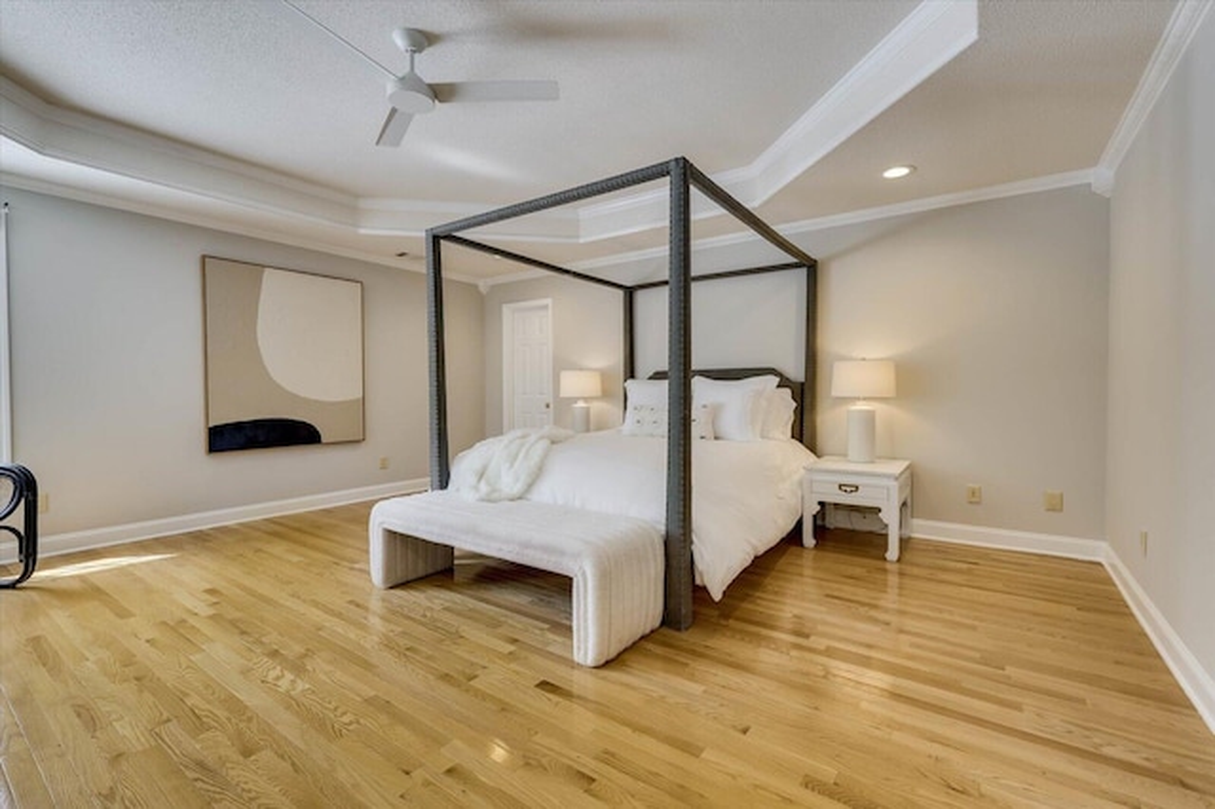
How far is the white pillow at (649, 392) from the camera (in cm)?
437.1
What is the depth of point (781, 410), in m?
3.959
